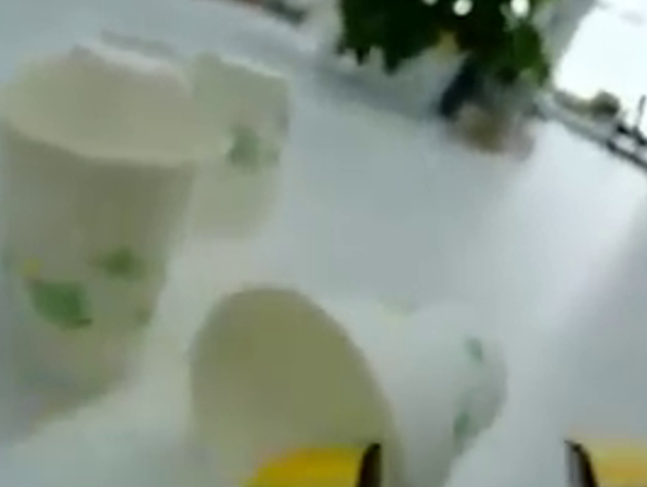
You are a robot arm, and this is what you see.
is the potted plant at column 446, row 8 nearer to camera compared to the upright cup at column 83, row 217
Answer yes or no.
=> No
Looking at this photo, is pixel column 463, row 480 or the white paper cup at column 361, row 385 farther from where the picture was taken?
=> Pixel column 463, row 480 sits farther back.
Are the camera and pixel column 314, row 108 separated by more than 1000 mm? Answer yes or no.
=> No
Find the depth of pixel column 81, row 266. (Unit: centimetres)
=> I'd estimate 12.6 cm.
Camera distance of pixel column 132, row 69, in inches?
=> It's roughly 6.7 in from the lens.
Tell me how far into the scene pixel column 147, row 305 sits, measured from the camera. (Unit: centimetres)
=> 15.1 cm or so.
